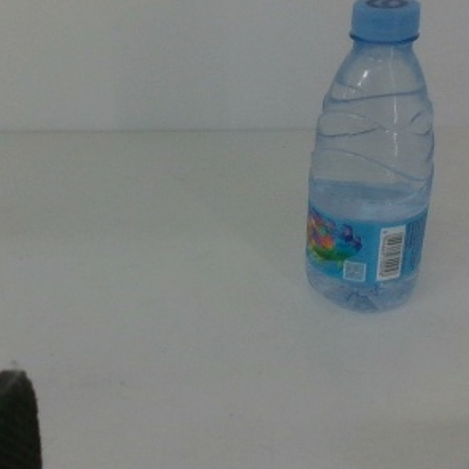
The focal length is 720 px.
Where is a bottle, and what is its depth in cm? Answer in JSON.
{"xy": [369, 178], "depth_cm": 35.8}
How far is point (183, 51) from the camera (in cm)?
58.9
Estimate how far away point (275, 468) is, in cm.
30.9
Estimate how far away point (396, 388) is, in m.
0.351
